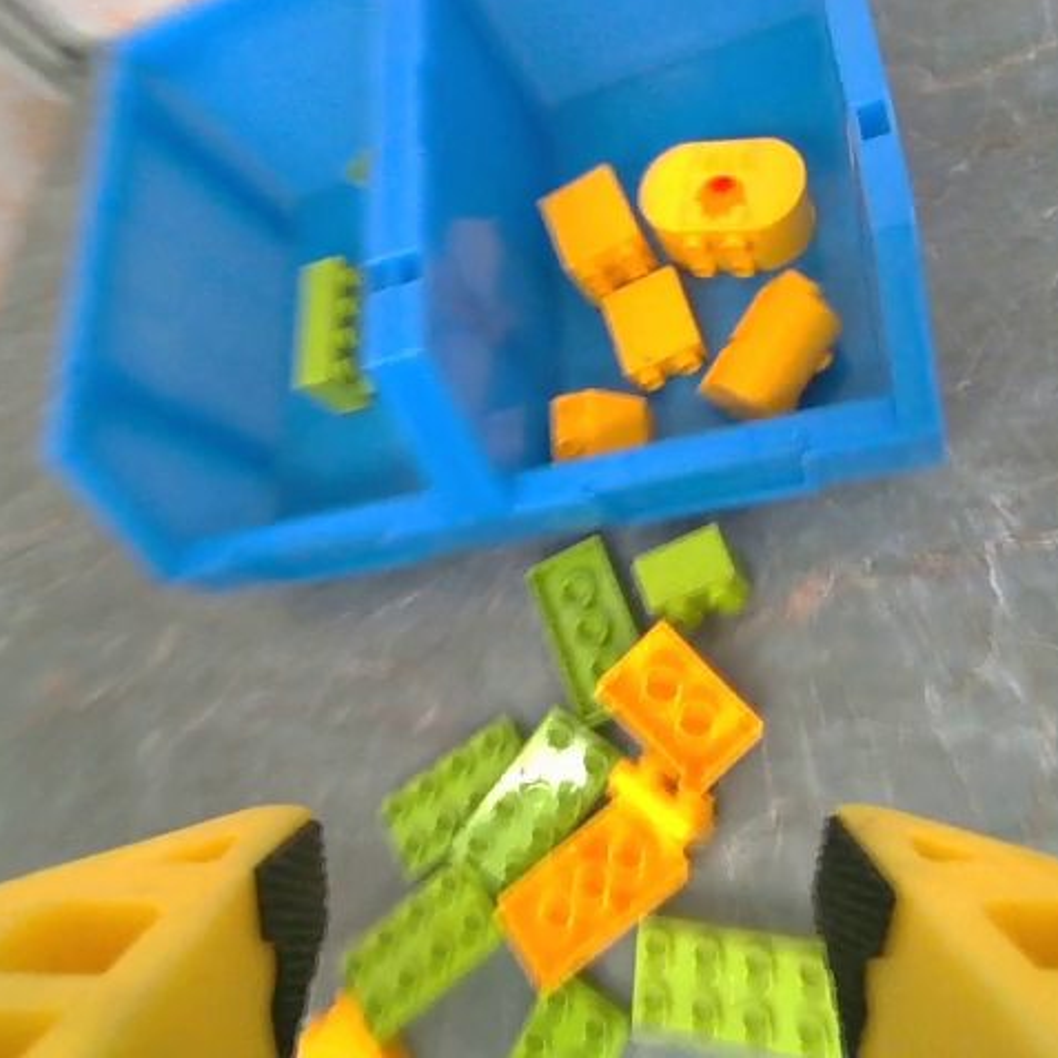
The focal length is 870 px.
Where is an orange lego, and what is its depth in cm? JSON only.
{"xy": [664, 693], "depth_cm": 28.8}
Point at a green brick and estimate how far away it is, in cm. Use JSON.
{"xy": [422, 815], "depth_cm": 33.2}
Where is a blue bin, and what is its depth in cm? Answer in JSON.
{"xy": [477, 98], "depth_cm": 34.0}
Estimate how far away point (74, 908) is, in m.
0.070
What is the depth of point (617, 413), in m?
0.330
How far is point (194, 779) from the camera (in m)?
0.391
